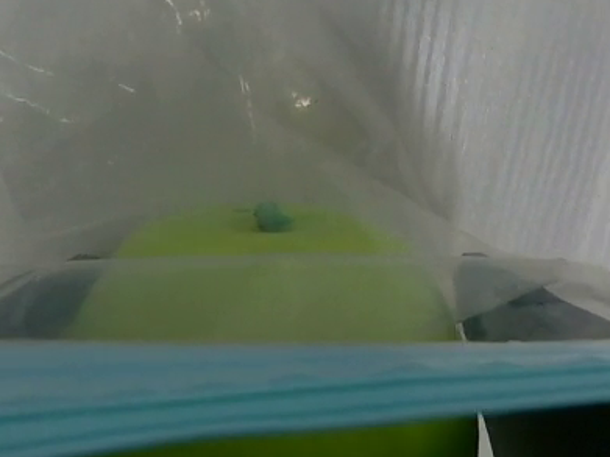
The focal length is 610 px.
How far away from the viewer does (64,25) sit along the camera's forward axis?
0.418 ft

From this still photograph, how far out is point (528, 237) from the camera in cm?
16.3

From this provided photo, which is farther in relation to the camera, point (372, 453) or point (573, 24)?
point (573, 24)

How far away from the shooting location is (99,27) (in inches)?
5.06

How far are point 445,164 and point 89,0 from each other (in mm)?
91

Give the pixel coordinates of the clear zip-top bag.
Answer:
[108, 85]

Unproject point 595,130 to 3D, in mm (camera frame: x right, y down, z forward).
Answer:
(73, -25, 153)

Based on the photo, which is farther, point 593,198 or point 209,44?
point 593,198

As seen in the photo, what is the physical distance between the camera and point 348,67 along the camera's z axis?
139 millimetres

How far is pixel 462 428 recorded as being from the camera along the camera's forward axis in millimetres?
90

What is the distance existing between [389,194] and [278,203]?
0.031 metres

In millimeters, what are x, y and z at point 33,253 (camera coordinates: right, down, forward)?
(-66, 6, 147)

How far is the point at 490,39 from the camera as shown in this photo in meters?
0.140

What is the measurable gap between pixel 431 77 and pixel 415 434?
0.087 meters

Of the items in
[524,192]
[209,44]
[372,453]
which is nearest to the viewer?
[372,453]

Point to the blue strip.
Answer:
(264, 403)

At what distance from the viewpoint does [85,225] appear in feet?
0.478

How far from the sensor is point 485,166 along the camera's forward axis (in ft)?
0.502

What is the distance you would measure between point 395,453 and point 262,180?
79 mm
